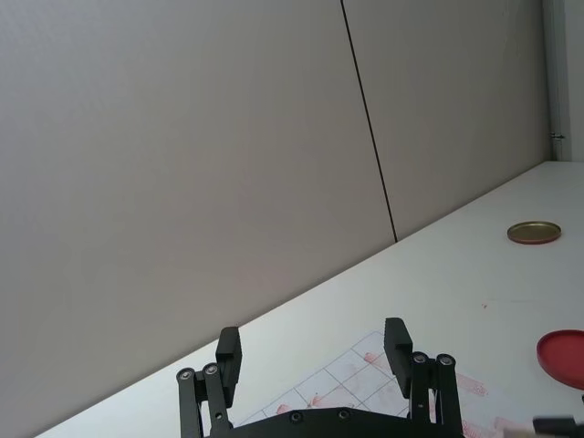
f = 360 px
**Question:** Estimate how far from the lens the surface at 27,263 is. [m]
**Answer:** Around 0.378 metres.

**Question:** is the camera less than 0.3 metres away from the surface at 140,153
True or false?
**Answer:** False.

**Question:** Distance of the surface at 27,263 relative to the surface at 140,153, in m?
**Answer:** Around 0.165 metres.

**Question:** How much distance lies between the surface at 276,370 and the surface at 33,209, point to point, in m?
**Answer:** Around 0.310 metres.

